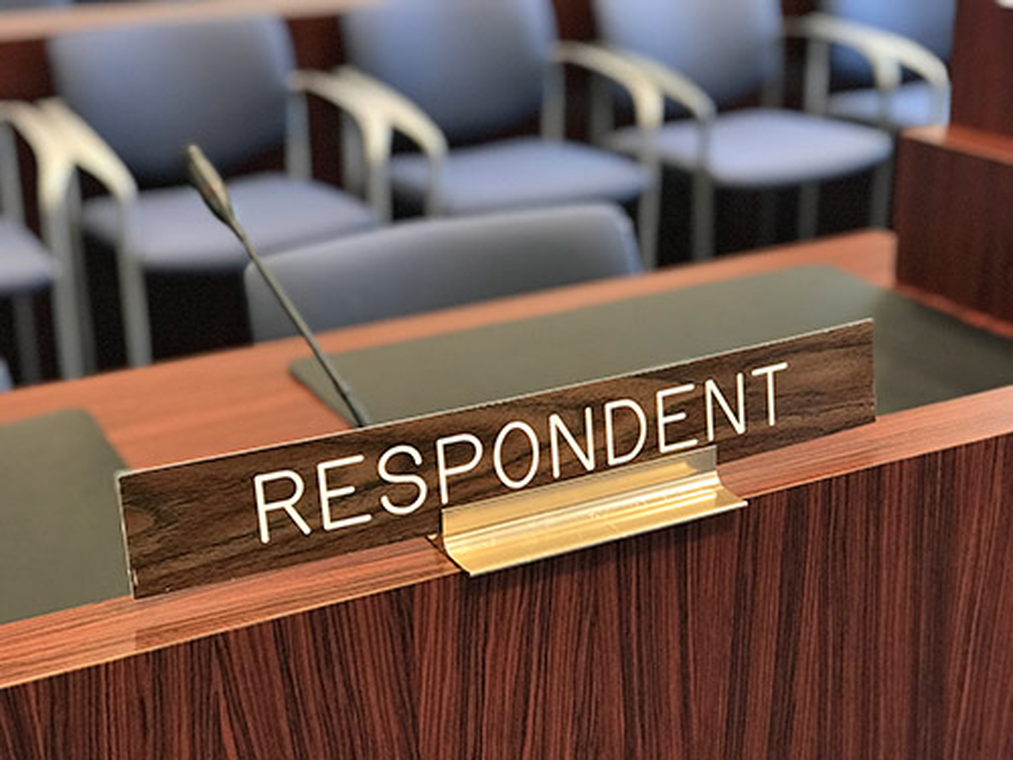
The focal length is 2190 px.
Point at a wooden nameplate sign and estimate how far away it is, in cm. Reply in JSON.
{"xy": [479, 461], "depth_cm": 72.9}
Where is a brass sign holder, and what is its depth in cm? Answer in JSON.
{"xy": [584, 511], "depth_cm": 74.4}
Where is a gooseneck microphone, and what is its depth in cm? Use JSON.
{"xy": [231, 221], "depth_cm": 85.7}
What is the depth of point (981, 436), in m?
0.79
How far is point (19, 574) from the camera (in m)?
0.80
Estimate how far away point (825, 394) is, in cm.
78.4
